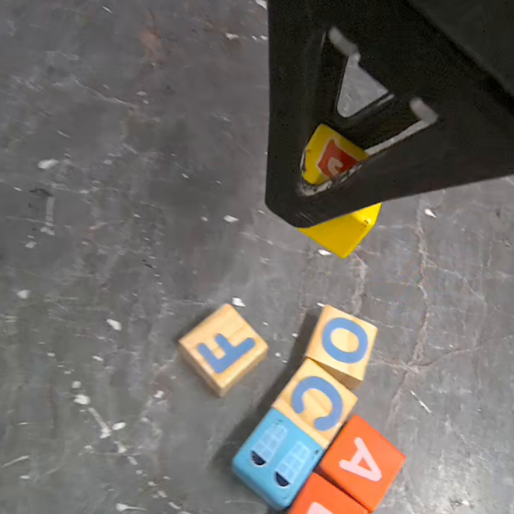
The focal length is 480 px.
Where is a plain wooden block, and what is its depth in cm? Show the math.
Position in the image: (340, 348)
Edge pixels: (312, 335), (370, 359)
Size in pixels = √((370 − 312)² + (359 − 335)²) = 63 px
Real size ≈ 3.0 cm
Depth = focal length × real size / size in pixels = 480 × 3.0 / 63 = 22.9 cm
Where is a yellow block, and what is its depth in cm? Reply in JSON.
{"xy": [330, 153], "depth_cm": 14.9}
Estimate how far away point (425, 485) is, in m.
0.226
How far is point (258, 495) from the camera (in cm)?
20.5
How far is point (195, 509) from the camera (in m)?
0.203
